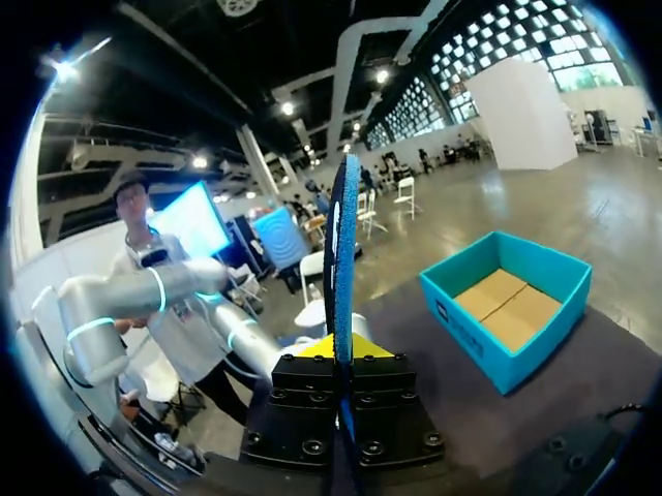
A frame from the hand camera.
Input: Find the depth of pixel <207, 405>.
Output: Approx. 1.51 meters.
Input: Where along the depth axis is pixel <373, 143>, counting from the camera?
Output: Approx. 7.06 meters.
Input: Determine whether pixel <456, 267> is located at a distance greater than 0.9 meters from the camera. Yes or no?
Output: No.
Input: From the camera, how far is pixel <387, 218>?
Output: Approx. 4.96 meters.
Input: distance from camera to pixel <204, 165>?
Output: Approx. 5.35 meters.
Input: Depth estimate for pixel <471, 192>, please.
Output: Approx. 4.07 meters.
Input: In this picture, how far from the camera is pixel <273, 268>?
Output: Approx. 5.12 meters.
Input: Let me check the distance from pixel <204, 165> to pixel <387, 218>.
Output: Approx. 5.73 meters.
